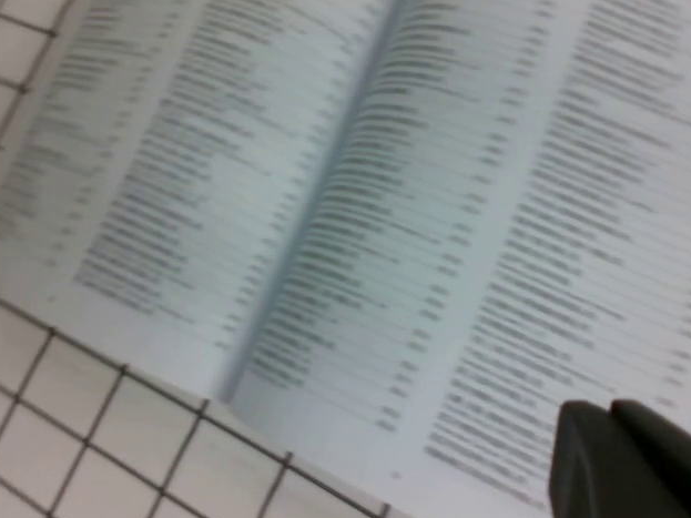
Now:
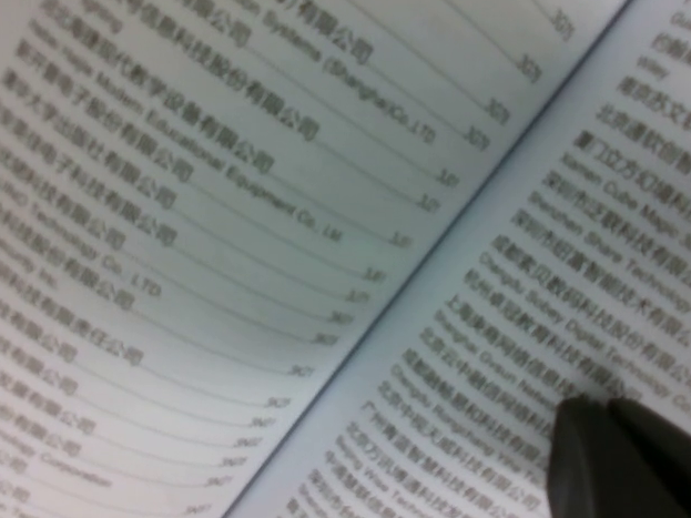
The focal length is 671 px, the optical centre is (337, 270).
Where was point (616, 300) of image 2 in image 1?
[394, 197]
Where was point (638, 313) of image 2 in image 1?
[402, 199]
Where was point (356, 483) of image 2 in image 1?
[311, 299]
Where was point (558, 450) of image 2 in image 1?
on the gripper
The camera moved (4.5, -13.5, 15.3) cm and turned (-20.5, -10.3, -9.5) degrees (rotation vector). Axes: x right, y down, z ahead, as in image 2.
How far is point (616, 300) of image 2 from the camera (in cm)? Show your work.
Same point in image 1: (394, 197)
Lens distortion: small
With the camera's turn undone = (394, 197) rotated by (20.5, 10.3, 9.5) degrees = (568, -51)
Disparity in y = -51 − 300 = -351 px
Pixels from centre = -51 − 270 = -321 px
Depth = (focal length × move down − pixels from centre × move ahead) / disparity = (671 × (-13.5) − (-321) × 15.3) / (-351) = (-9058.5 − (-4911.3)) / (-351) = -4147.2 / (-351) = 11.8 cm
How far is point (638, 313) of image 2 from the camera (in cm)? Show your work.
Same point in image 1: (402, 199)
Lens distortion: small
With the camera's turn undone = (402, 199) rotated by (20.5, 10.3, 9.5) degrees = (577, -48)
Disparity in y = -48 − 313 = -361 px
Pixels from centre = -48 − 270 = -318 px
Depth = (focal length × move down − pixels from centre × move ahead) / disparity = (671 × (-13.5) − (-318) × 15.3) / (-361) = (-9058.5 − (-4865.4)) / (-361) = -4193.1 / (-361) = 11.6 cm
